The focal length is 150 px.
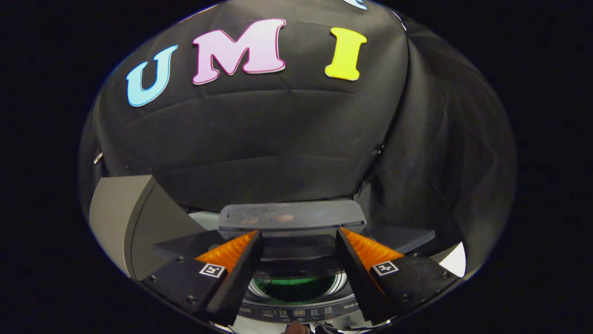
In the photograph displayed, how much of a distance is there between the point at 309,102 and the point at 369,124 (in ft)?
1.033

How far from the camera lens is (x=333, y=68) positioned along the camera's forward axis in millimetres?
441

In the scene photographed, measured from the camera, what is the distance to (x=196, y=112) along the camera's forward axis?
1.535ft

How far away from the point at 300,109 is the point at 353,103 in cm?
23.2

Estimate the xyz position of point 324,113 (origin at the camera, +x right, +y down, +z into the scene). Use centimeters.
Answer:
(10.3, -28.3, 58.1)

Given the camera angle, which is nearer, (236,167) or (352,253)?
(352,253)

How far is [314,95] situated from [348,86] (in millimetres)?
156

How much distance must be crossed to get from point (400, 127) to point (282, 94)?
57.1 centimetres

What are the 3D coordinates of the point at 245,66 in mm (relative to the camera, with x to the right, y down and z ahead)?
(-195, -444, 387)

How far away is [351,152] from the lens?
2.418 feet

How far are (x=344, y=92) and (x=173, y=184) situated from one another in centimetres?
105.6

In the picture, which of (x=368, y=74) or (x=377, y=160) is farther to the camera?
(x=377, y=160)

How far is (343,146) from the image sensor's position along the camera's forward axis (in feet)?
2.323

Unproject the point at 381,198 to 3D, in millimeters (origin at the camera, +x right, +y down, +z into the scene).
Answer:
(491, 171, 808)

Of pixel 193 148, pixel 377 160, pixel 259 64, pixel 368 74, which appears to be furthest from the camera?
pixel 377 160

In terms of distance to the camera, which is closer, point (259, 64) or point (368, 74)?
point (259, 64)

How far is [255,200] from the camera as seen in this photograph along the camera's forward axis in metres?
0.868

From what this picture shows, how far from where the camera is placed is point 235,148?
0.623 m

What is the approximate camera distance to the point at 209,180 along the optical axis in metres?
0.709

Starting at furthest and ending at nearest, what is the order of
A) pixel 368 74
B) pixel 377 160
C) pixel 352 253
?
pixel 377 160, pixel 368 74, pixel 352 253

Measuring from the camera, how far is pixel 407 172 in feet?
2.023

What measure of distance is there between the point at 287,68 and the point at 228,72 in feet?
0.726

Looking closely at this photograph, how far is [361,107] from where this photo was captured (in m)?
0.575
